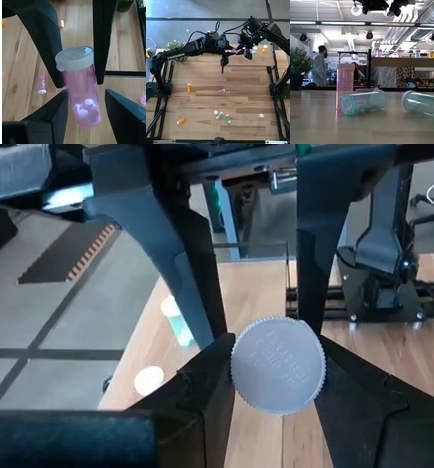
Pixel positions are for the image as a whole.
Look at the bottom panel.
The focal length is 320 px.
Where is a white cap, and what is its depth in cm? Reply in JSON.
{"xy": [275, 364], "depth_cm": 8.6}
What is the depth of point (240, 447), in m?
0.28
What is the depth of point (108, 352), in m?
1.79
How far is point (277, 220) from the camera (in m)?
2.46
